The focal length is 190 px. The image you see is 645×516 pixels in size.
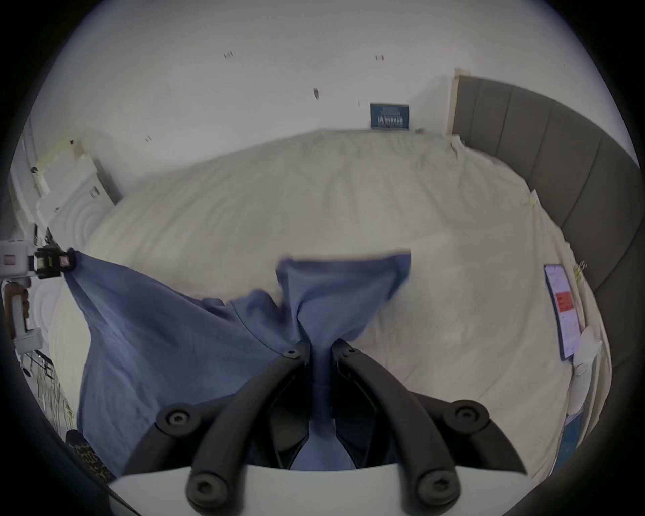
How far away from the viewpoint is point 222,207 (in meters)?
0.33

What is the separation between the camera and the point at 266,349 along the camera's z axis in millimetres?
136

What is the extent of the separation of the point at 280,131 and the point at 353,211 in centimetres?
70.6

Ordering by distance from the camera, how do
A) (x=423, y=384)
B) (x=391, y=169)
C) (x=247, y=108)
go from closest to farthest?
1. (x=423, y=384)
2. (x=391, y=169)
3. (x=247, y=108)

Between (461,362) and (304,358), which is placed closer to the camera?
(304,358)

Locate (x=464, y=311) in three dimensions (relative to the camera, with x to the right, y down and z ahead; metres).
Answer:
(0.137, 0.051, 0.148)

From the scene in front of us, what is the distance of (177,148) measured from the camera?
723 millimetres

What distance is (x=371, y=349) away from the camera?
147 millimetres

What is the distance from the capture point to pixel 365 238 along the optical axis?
22.4 centimetres

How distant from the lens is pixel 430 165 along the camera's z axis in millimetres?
338

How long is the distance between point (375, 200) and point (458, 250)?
0.459ft

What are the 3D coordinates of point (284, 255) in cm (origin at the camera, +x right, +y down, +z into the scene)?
(-4.6, -0.3, 22.4)

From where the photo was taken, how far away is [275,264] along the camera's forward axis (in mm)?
217

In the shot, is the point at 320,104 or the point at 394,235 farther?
the point at 320,104

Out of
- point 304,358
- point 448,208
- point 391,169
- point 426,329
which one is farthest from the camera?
point 391,169

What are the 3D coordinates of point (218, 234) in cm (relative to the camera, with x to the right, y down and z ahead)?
(-16.5, -3.7, 27.2)

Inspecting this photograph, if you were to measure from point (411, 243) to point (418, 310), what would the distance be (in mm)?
85

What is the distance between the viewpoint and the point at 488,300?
0.481 feet

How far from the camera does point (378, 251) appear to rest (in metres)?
0.21

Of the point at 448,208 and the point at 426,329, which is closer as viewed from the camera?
the point at 426,329

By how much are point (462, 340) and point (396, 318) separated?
0.225ft

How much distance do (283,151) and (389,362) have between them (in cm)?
58.0

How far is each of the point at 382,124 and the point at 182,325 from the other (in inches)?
35.62
